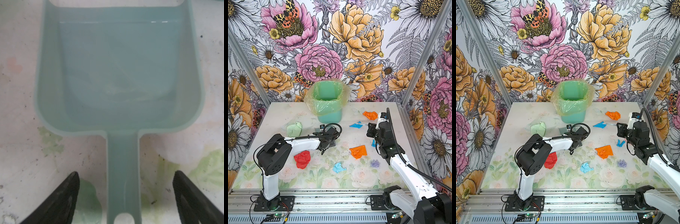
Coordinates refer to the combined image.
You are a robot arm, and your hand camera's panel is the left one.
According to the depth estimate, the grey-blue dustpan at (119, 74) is 0.114 m from the camera.
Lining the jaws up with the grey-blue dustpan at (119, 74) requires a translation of 0.005 m left and 0.062 m up.
